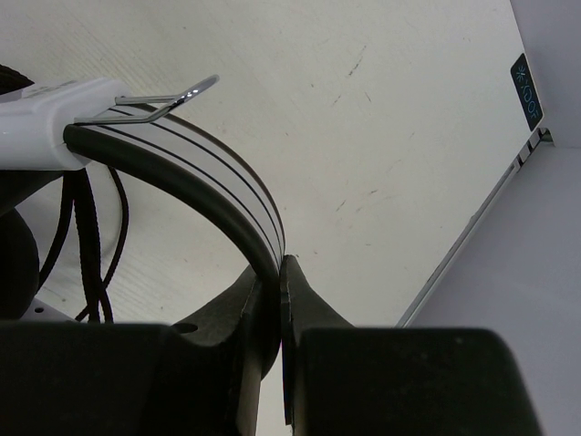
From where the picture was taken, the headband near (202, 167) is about 106 mm away.
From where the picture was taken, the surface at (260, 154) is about 315 mm away.
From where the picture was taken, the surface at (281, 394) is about 390 mm away.
